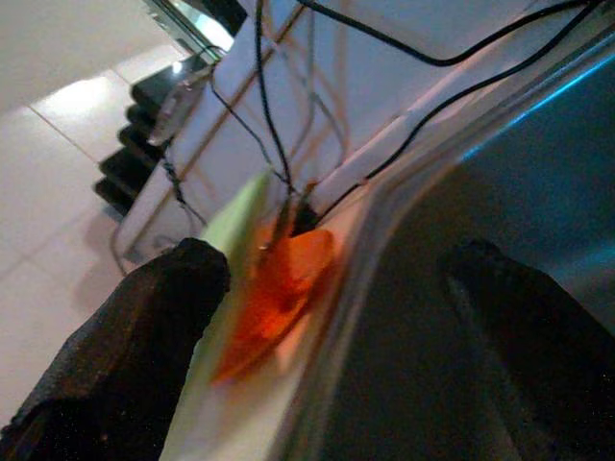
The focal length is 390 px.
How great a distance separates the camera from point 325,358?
0.27 metres

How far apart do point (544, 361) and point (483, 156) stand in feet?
0.97

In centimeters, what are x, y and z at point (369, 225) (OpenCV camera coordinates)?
(6.3, -0.1, 38.8)

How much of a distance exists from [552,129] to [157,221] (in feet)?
2.16

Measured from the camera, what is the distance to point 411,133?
0.43m

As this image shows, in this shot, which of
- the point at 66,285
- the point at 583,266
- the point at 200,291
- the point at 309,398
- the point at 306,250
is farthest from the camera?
the point at 66,285

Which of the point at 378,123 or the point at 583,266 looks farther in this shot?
the point at 378,123

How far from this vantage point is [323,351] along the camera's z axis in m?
0.28

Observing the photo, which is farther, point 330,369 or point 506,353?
point 330,369

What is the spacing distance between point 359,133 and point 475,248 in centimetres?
38.2

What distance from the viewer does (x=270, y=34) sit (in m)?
0.40

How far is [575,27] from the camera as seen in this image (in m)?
0.31

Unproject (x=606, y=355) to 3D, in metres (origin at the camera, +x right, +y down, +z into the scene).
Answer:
(0.050, 0.022, 0.064)

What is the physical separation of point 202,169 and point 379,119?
28.8cm

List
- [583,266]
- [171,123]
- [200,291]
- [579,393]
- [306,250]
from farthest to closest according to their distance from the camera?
[171,123] > [306,250] > [583,266] > [200,291] > [579,393]

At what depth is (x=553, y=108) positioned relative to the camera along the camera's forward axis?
28.9 centimetres

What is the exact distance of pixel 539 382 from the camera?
0.215 feet

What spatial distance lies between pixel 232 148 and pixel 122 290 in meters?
0.48

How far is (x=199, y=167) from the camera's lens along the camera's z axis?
58.8cm

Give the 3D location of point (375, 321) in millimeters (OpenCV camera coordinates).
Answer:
(52, 73, 295)

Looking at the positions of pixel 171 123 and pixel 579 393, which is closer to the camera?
pixel 579 393

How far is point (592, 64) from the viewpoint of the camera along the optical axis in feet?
0.89
